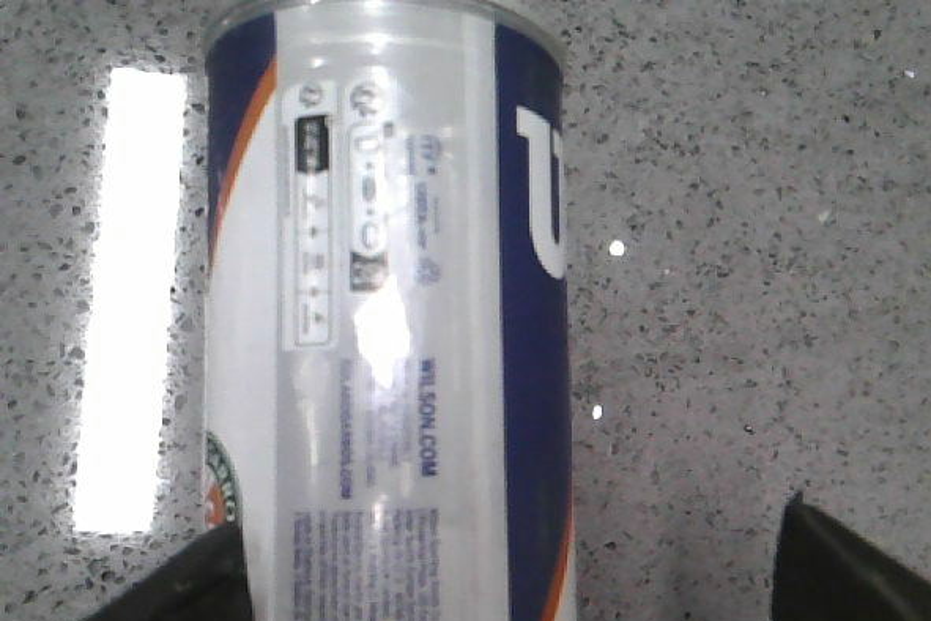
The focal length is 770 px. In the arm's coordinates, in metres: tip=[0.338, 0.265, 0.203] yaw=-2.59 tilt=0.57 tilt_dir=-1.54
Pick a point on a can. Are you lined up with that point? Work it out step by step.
Can: pixel (389, 405)
Going straight down, the gripper lands at: (514, 571)
Error right in the picture ≈ -0.020 m
Error up in the picture ≈ 0.025 m
Picture right, in the arm's axes = (cos(yaw), sin(yaw)) = (cos(-2.59), sin(-2.59)) = (-0.852, -0.524)
Picture up, in the arm's axes = (-sin(yaw), cos(yaw)) = (0.524, -0.852)
Move = error right × picture right + error up × picture up = -0.020 × (-0.852, -0.524) + 0.025 × (0.524, -0.852) = (0.030, -0.011) m
Target = tip + move = (0.338, 0.265) + (0.030, -0.011) = (0.368, 0.254) m
Distance to move = √(0.030² + (-0.011)²) = 0.032 m
Lined up (within 0.02 m)? 0.032 ≥ 0.02, so no
